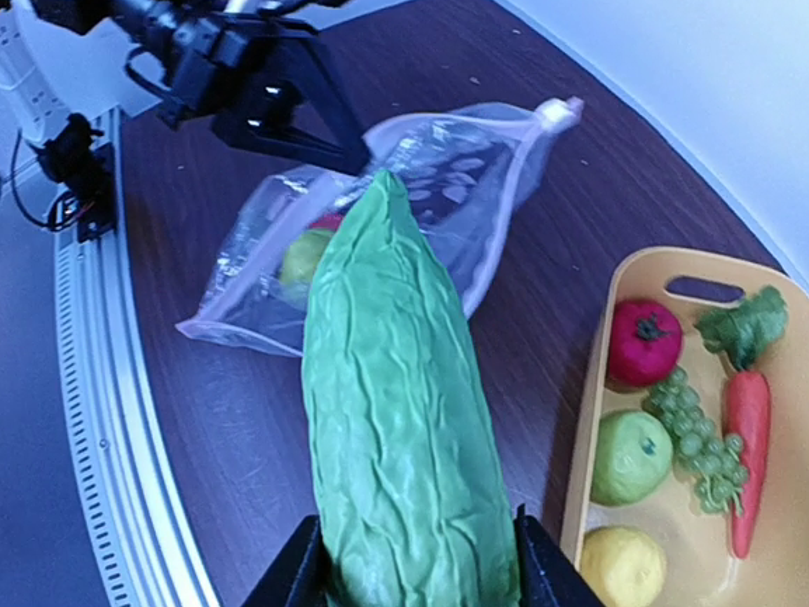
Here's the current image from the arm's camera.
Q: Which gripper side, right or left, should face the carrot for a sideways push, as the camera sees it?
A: right
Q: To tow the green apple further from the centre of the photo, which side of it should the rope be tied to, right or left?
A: right
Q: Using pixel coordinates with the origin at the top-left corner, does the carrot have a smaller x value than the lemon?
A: no
